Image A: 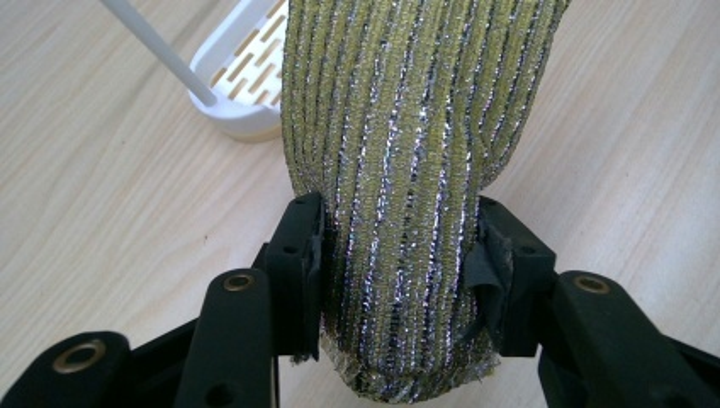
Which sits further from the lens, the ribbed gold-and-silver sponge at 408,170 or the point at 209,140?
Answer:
point at 209,140
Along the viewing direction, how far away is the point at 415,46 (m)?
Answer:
0.08
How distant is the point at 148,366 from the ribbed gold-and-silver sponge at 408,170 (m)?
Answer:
0.06
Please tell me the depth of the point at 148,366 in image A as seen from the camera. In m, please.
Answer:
0.07
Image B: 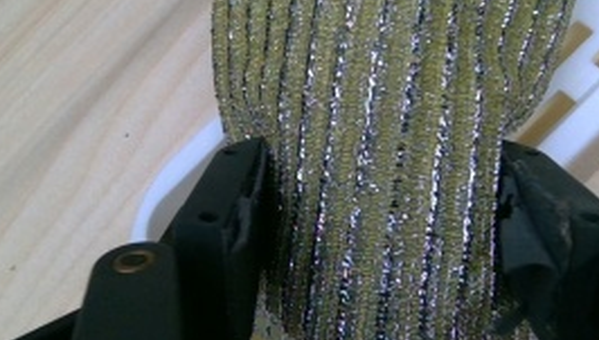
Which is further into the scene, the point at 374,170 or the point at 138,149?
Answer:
point at 138,149
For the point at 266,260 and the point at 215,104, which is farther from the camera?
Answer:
point at 215,104
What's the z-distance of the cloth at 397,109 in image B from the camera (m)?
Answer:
0.08
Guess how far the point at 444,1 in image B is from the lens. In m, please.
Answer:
0.08
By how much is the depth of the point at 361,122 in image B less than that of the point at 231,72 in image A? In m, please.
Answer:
0.13
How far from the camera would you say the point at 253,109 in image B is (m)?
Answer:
0.10
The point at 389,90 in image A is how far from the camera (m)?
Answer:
0.08
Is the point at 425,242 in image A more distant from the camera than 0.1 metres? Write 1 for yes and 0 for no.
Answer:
0
